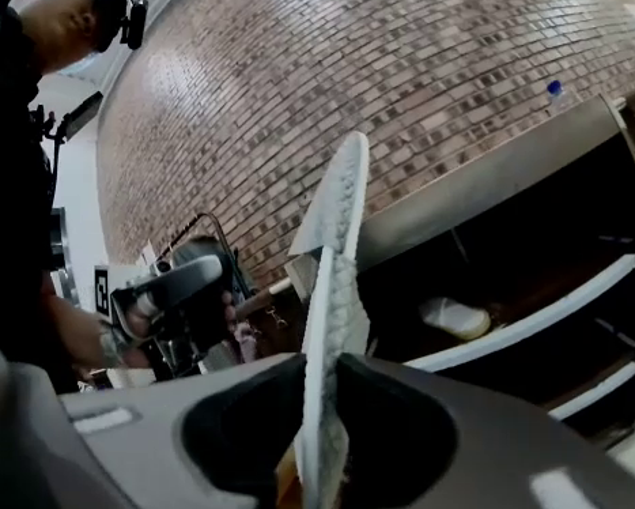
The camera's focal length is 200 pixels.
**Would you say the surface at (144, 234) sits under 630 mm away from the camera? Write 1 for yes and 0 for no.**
0

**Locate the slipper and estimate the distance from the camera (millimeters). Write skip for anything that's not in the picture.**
(329, 289), 105 mm

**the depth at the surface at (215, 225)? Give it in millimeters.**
833 mm

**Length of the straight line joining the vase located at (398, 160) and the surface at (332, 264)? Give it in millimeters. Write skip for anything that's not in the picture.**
skip

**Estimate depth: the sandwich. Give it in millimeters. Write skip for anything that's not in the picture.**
skip

